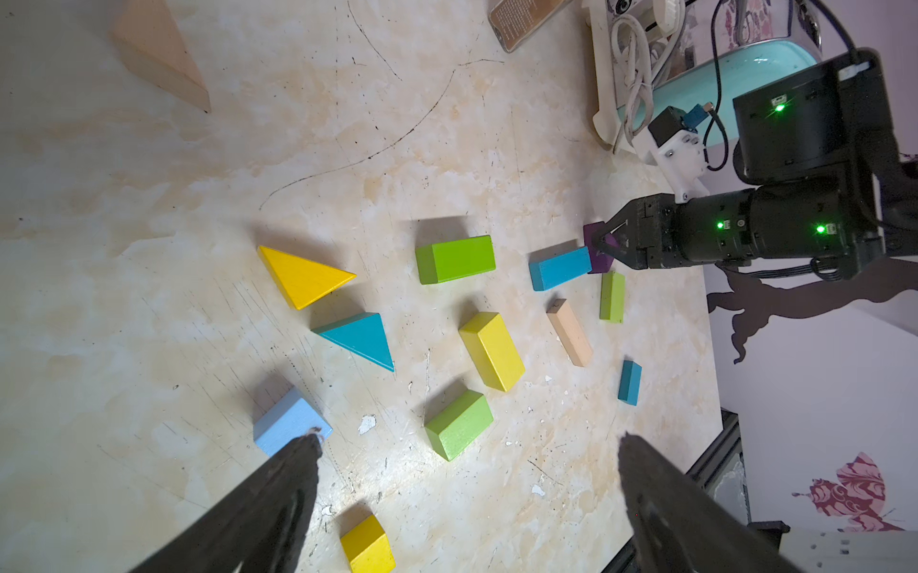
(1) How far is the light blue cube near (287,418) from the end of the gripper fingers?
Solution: Close to 13.5 centimeters.
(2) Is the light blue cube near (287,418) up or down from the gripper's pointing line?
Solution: The gripper should go down.
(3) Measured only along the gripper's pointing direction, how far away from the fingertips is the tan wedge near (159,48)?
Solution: About 13.1 centimeters along the axis.
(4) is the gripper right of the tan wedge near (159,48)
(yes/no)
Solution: Yes
